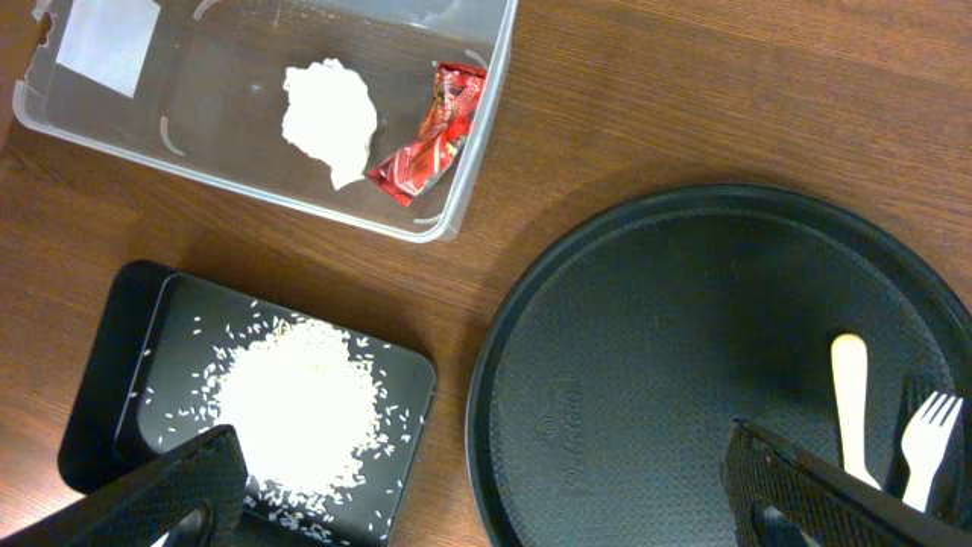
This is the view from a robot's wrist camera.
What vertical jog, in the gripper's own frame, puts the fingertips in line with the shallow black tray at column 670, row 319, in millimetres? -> It's 122 mm down in the gripper's frame.
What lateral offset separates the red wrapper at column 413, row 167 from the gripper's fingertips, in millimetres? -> About 57 mm left.
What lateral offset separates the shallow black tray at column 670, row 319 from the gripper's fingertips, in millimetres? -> About 138 mm right.
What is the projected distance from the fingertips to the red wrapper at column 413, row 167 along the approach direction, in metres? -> Approx. 0.30 m.
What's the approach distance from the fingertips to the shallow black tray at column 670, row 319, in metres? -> The shallow black tray at column 670, row 319 is 0.25 m ahead.
